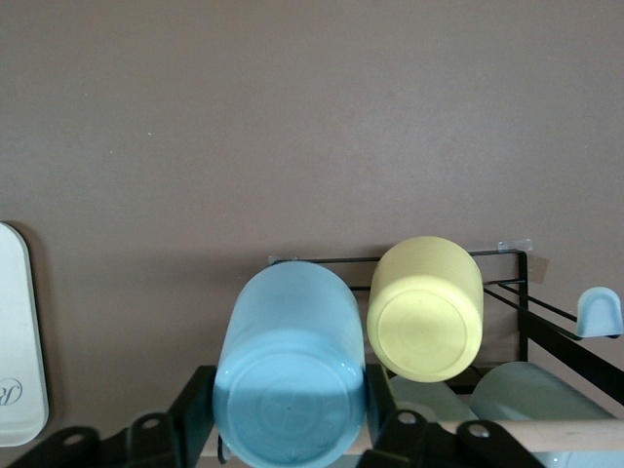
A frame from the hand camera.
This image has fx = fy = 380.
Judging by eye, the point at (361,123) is 33.9 cm from the camera.
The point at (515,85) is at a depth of 33.0 cm.
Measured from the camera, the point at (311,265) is 19.9 cm away.
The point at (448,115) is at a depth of 33.5 cm.
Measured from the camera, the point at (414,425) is 10.9 cm away.
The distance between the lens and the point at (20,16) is 33.9 cm.
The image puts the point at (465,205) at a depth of 34.3 cm.
